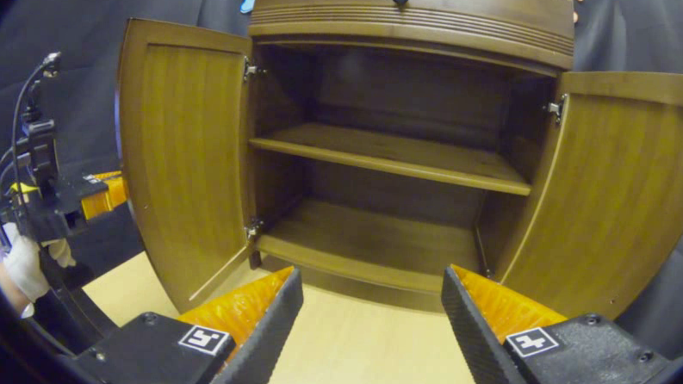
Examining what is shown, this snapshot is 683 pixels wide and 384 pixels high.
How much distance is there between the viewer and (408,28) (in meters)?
0.220

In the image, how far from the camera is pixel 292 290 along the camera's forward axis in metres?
0.137

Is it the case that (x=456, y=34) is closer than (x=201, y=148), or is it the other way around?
(x=456, y=34)

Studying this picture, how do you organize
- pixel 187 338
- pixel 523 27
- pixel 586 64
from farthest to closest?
1. pixel 586 64
2. pixel 523 27
3. pixel 187 338

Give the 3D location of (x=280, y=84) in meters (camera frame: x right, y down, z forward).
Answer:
(-0.098, -0.183, 0.387)

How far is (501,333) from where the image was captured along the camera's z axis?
0.075m

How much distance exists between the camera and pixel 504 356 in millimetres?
61

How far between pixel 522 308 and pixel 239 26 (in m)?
1.126

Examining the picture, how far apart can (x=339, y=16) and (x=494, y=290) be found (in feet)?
0.989

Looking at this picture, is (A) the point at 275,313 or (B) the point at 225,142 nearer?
(A) the point at 275,313

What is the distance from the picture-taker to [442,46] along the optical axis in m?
0.221

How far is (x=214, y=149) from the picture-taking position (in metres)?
0.308

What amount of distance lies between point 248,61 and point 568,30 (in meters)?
0.377

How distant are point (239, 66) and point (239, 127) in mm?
90

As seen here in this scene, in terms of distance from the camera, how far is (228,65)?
0.274 metres

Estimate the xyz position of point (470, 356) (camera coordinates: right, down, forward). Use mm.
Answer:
(49, 79, 84)

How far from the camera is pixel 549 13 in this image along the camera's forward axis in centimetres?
16.0
